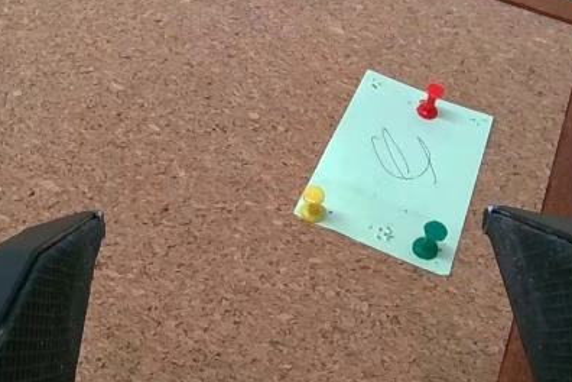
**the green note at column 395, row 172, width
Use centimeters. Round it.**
Approximately 5cm.

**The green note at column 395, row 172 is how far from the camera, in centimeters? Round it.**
19cm from the camera.

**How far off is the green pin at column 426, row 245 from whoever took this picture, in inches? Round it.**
7in or so.

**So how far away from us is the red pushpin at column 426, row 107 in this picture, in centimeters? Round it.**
I'd estimate 21cm.

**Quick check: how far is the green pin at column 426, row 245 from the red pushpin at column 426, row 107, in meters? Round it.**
Estimated: 0.06m.

